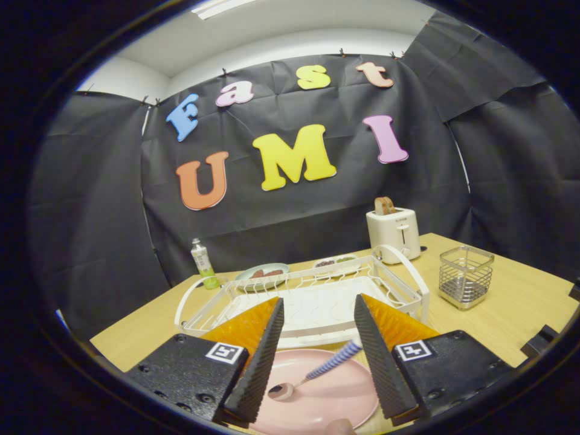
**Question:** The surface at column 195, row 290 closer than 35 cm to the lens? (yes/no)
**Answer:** No

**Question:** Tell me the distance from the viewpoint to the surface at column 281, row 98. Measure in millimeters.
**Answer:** 840

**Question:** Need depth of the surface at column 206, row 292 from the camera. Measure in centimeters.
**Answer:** 60.3

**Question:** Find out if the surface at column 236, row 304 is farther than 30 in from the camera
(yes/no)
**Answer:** No

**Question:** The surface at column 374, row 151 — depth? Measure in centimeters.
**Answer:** 81.4

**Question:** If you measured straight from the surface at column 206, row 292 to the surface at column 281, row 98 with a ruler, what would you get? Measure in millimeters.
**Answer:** 1071

